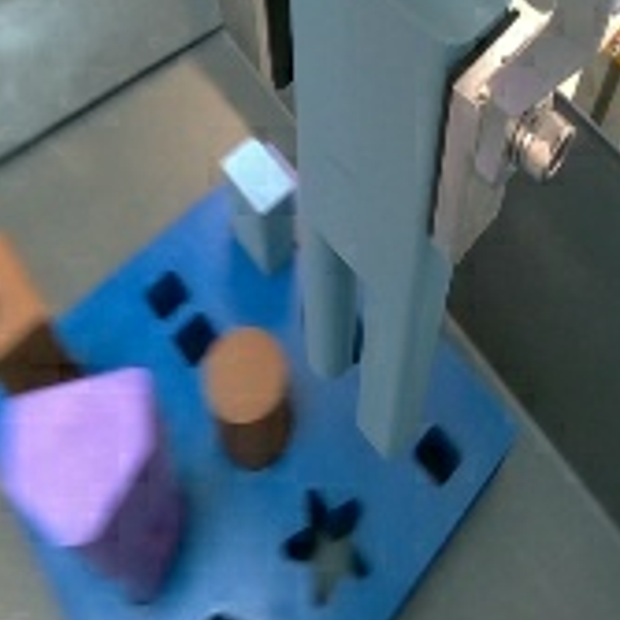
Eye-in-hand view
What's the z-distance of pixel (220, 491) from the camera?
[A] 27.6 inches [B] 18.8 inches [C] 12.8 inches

C

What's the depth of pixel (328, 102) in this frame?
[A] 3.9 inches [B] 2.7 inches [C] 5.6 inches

C

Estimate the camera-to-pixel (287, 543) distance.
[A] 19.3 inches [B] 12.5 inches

B

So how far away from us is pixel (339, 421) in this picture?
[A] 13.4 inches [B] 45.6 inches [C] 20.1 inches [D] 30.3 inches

A

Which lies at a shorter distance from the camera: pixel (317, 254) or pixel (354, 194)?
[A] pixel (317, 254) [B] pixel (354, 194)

B

